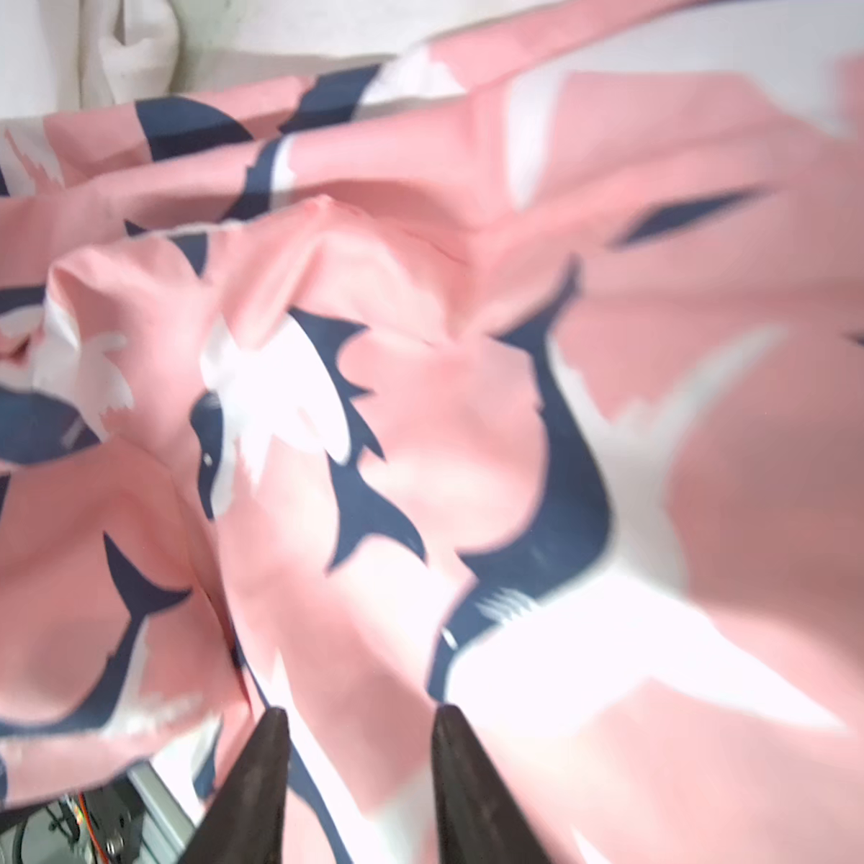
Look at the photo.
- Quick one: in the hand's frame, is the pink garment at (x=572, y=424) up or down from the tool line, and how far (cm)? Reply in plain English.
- 3.6 cm up.
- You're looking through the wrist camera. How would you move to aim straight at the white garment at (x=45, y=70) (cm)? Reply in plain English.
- Slide 14.6 cm left and 13.6 cm up.
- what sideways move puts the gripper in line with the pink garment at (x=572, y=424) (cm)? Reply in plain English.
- 5.8 cm right, roughly.
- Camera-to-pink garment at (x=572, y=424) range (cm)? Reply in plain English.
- The pink garment at (x=572, y=424) sits about 12.9 cm away.
